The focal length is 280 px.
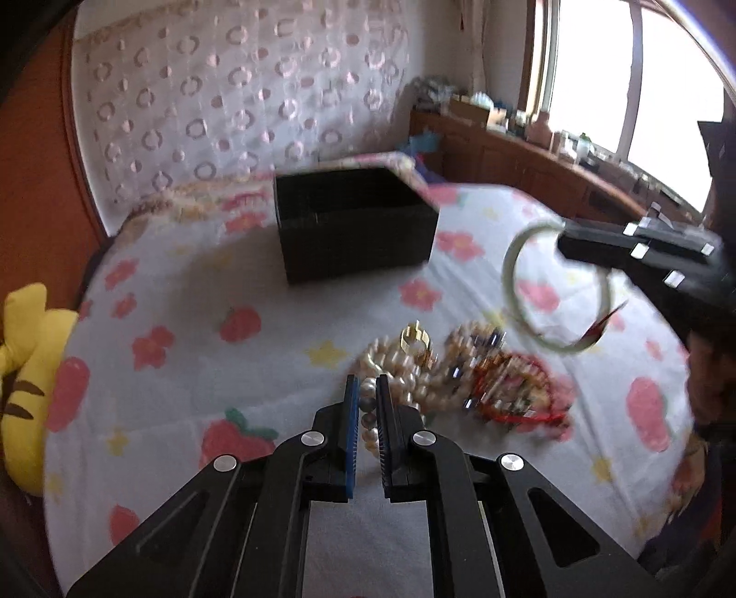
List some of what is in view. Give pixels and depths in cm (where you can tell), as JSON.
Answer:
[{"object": "black box", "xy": [354, 239], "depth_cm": 20.7}, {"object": "bangle", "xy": [511, 272]}, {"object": "flowered bedspread", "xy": [193, 285], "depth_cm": 22.1}, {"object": "pearl necklace", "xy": [384, 359]}, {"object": "cluttered wooden dresser", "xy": [528, 156], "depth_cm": 111.8}, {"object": "gold ring", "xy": [415, 338]}]

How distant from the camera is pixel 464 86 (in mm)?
1544

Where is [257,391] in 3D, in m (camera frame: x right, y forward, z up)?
(-0.067, 0.158, -0.048)

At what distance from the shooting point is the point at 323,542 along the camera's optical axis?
4.02 inches

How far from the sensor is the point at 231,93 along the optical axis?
4.034 ft

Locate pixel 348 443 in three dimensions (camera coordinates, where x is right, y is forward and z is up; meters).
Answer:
(-0.006, 0.079, -0.039)

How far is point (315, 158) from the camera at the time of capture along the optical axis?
6.000ft

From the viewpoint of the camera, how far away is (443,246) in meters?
0.28

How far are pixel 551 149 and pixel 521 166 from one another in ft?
0.96

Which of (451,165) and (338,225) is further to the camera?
(451,165)

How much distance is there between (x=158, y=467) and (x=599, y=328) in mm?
255

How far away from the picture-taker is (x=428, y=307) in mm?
215

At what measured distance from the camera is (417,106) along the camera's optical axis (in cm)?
176.0

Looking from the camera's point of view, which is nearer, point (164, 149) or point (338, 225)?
point (338, 225)

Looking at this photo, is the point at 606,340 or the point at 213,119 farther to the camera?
the point at 213,119

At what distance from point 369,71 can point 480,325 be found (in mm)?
2102

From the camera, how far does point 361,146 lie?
1.86 m

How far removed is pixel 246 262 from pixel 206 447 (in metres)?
0.17
